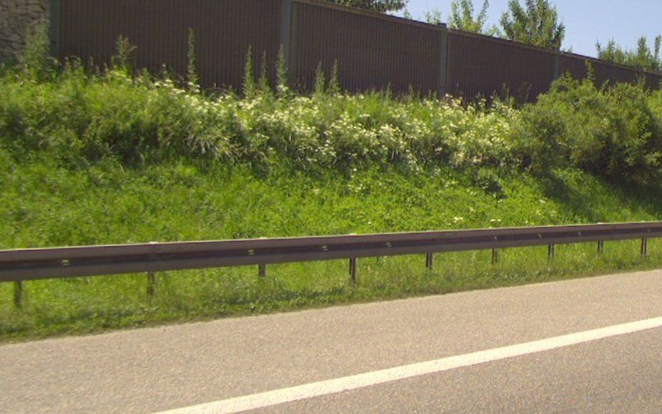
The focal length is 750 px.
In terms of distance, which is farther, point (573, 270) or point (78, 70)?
point (78, 70)

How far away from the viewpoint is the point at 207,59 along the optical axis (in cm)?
1673

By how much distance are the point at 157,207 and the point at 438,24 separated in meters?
10.9

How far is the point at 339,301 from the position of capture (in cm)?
906

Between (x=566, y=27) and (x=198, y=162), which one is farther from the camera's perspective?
(x=566, y=27)

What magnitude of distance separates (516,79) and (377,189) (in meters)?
9.37

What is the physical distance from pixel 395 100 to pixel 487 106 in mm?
4508

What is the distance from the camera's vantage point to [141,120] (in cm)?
1337

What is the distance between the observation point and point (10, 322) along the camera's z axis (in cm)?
757

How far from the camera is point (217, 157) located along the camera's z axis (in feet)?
45.1

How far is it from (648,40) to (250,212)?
25.0 metres

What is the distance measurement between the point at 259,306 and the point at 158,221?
3.74 meters

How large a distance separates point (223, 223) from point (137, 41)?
542 centimetres

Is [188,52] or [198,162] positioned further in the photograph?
[188,52]

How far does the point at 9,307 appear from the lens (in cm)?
801

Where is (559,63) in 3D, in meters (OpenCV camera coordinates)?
(7.38, -4.45, 23.30)

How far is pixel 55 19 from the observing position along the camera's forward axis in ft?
49.5

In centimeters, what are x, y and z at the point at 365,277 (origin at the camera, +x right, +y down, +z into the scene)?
(50, 92, 1025)

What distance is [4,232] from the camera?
10698mm

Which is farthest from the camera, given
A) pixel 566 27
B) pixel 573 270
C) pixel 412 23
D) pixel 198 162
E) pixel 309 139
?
pixel 566 27

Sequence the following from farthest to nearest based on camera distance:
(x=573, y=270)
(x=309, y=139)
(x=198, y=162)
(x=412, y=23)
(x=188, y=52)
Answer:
(x=412, y=23), (x=188, y=52), (x=309, y=139), (x=198, y=162), (x=573, y=270)

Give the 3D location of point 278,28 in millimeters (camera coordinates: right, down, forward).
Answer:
(-1153, -3994, 17644)

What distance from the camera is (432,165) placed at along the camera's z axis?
1616 cm
